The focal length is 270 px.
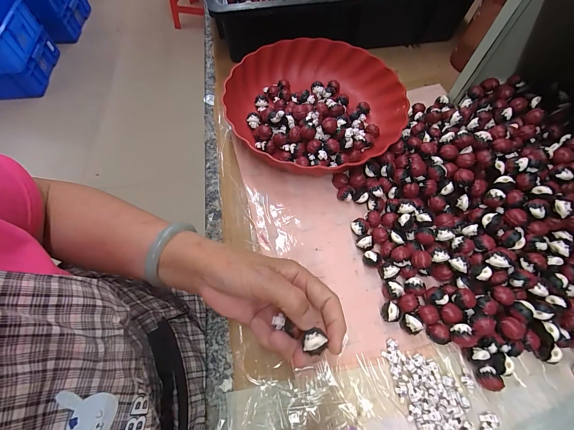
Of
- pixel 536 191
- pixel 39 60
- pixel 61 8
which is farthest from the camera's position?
pixel 61 8

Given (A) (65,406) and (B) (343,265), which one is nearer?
(A) (65,406)

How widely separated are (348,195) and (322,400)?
217 mm

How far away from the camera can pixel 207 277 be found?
233mm

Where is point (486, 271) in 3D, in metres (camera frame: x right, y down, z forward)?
(0.197, 0.056, 0.268)

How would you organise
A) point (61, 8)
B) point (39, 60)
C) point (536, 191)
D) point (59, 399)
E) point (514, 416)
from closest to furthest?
point (59, 399) → point (514, 416) → point (536, 191) → point (39, 60) → point (61, 8)

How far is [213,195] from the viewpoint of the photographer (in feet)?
1.180

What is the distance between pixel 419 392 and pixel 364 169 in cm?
24.0

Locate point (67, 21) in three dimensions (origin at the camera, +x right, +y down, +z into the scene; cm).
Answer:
(-148.1, -130.8, 184.6)

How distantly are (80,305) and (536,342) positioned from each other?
396mm

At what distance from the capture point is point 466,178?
0.311m

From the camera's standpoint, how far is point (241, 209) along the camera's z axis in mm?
342

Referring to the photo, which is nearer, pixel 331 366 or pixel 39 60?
pixel 331 366

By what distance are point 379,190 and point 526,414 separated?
0.250 m

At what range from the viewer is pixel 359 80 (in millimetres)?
443

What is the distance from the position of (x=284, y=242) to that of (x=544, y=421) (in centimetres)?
29.5

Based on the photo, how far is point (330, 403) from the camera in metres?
0.250

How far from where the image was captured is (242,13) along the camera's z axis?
399 mm

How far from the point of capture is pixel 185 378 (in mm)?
306

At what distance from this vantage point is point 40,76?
1604 mm

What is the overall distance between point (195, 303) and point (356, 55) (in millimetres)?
441

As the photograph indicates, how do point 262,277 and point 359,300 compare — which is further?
point 359,300

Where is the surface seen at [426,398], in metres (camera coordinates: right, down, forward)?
(0.125, 0.164, 0.244)
